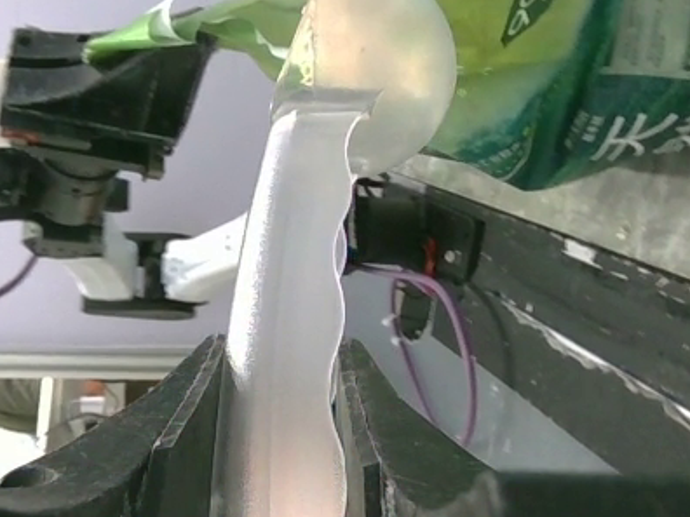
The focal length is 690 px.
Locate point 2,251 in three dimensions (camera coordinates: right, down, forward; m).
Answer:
(-0.397, -0.008, 0.773)

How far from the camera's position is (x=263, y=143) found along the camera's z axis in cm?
87.6

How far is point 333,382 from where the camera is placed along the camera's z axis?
12.9 centimetres

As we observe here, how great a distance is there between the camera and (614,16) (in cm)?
27.2

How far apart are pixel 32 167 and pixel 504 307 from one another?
34.7 cm

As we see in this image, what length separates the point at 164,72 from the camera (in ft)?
1.250

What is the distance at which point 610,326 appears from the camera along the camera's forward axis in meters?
0.419

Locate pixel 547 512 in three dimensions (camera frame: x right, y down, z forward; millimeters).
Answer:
(10, 12, 33)

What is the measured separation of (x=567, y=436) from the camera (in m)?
0.445

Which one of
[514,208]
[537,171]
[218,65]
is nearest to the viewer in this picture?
[537,171]

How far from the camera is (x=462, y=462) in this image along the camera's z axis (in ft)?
0.265

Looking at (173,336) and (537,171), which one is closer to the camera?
(537,171)

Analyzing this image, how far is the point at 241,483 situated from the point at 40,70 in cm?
33.4

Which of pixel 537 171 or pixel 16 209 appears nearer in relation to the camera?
pixel 537 171

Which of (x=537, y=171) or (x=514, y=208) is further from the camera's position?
(x=514, y=208)

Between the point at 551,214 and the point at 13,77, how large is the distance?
35.3cm

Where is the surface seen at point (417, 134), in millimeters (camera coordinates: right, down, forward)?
(19, -33, 183)

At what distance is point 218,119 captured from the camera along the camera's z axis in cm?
85.0

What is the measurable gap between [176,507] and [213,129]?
80.5 centimetres

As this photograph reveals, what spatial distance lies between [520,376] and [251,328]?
397mm

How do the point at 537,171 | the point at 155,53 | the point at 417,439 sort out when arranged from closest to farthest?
the point at 417,439 < the point at 537,171 < the point at 155,53

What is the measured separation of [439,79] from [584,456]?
0.324 meters

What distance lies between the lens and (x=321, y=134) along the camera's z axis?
16.0 cm
